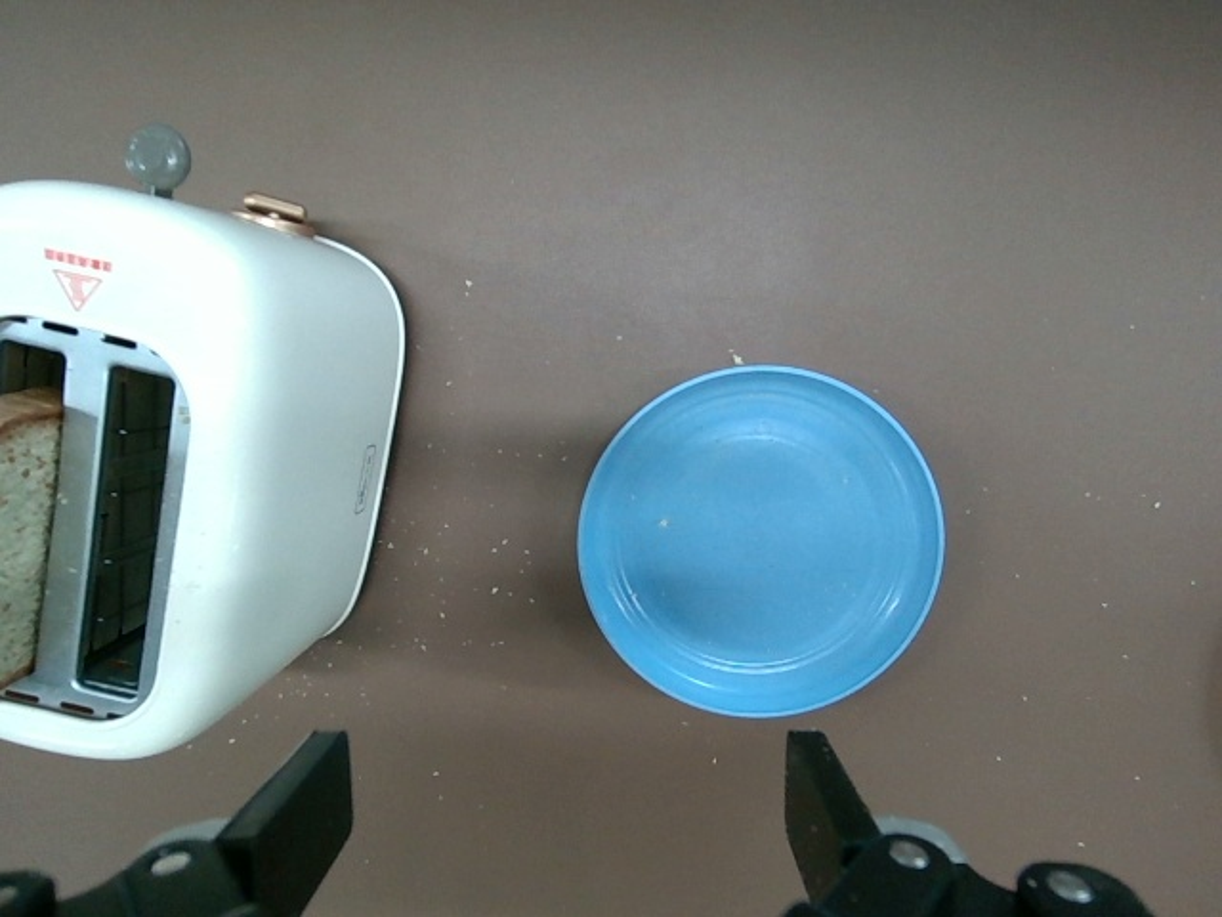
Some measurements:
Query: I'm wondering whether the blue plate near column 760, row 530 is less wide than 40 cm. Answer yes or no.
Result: Yes
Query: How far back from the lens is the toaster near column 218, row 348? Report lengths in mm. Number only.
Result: 264
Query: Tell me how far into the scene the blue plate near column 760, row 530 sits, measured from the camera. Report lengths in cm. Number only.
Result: 42.2
